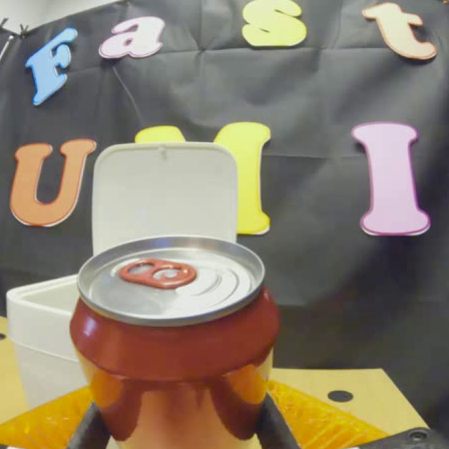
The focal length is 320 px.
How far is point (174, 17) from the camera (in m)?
0.846
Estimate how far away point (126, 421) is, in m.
0.092
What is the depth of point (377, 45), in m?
0.623
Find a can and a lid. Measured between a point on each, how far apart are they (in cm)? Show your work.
Can: pixel (175, 321), depth ≈ 7.6 cm
Lid: pixel (162, 281), depth ≈ 9.1 cm
Offset across the image ≈ 1.0 cm
Depth offset = 9.1 - 7.6 = 1.5 cm
Distance = √(offset across the image² + depth offset²) = √(1.0² + 1.5²) = 1.8 cm
